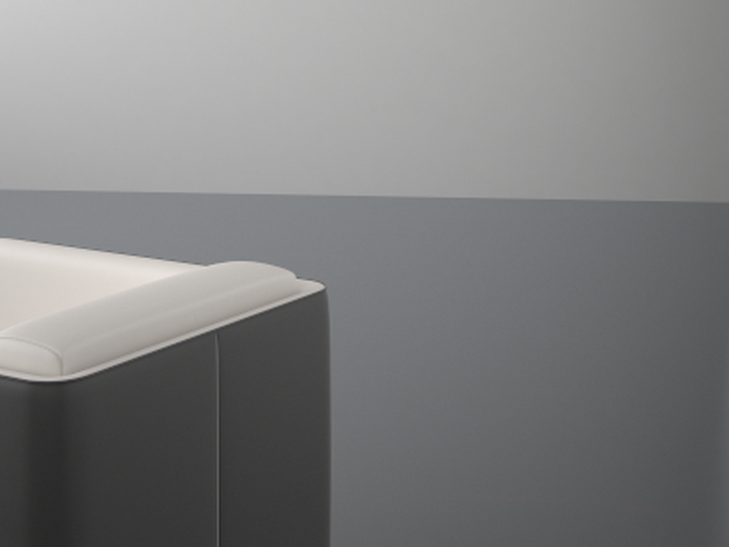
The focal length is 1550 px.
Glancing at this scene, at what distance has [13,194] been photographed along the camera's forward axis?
7.79 meters

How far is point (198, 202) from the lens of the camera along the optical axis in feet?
24.8

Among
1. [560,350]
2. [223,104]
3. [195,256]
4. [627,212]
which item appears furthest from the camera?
[223,104]

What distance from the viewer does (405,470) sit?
13.0 ft

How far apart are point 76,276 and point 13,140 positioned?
480cm

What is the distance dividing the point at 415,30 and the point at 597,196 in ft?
3.89

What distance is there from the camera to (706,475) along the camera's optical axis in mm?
3907

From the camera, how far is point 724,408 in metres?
4.41

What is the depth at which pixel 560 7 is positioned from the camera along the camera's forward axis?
7355 mm

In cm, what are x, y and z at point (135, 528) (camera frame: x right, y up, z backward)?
(-35, -38, -256)

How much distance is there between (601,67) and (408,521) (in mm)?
4160

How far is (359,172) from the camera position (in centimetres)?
767

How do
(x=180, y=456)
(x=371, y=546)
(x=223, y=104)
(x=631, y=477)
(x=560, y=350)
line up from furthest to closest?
(x=223, y=104)
(x=560, y=350)
(x=631, y=477)
(x=371, y=546)
(x=180, y=456)

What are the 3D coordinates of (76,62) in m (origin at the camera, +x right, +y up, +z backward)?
(-1.43, 1.04, -7.75)

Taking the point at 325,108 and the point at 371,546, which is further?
the point at 325,108

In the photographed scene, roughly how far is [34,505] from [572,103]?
5.35 meters

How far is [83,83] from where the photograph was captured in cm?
777

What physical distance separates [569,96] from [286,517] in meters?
4.83

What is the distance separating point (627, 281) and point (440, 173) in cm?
191

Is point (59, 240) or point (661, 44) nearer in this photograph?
point (59, 240)

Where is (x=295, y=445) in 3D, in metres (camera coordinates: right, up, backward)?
(-0.12, -0.30, -2.91)

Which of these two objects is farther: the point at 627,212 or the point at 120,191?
the point at 120,191

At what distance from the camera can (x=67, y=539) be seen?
2446 millimetres
